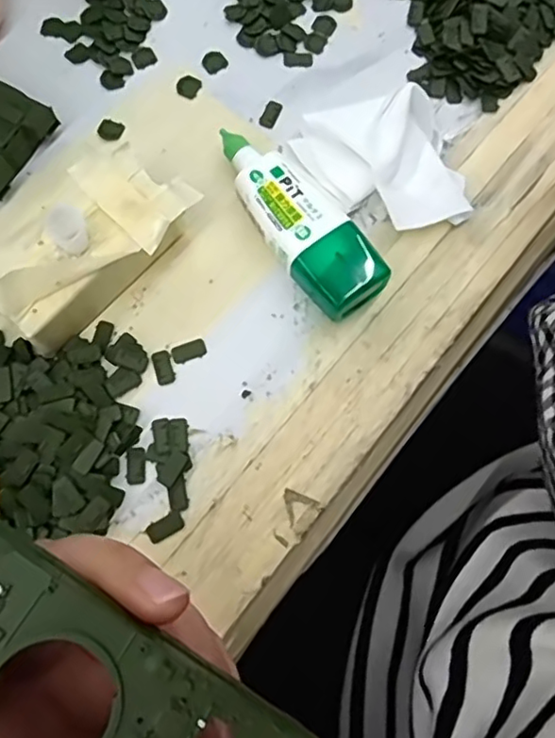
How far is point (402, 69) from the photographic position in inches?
11.55

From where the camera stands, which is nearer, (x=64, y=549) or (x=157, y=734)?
(x=157, y=734)

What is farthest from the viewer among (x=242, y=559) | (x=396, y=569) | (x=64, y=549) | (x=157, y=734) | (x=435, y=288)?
(x=396, y=569)

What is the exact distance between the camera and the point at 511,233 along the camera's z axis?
27.5cm

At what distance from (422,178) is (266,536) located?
6.63 inches

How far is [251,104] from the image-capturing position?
0.287 metres

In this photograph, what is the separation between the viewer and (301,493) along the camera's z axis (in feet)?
0.818

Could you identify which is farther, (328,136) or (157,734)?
(328,136)

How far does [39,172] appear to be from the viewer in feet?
0.904

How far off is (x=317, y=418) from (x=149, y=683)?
13.4cm

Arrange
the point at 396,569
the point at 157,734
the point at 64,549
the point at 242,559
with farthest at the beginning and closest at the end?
the point at 396,569 > the point at 242,559 > the point at 64,549 > the point at 157,734

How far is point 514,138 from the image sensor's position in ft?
0.921

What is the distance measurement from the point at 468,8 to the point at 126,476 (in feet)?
0.880

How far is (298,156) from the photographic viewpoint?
0.910 feet

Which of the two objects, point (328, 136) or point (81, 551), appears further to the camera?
point (328, 136)

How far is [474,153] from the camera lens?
0.281 m

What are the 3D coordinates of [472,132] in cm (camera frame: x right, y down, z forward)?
(9.2, -11.3, 28.5)

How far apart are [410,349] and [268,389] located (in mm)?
63

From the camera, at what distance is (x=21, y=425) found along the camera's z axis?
23.5 cm

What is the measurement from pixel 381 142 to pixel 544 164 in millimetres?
77

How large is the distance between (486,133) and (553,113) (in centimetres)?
3.2

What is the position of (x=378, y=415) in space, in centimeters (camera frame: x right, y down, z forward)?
(4.1, 1.8, 25.7)

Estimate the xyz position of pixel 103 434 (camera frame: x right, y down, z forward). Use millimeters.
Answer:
(-69, 25, 244)
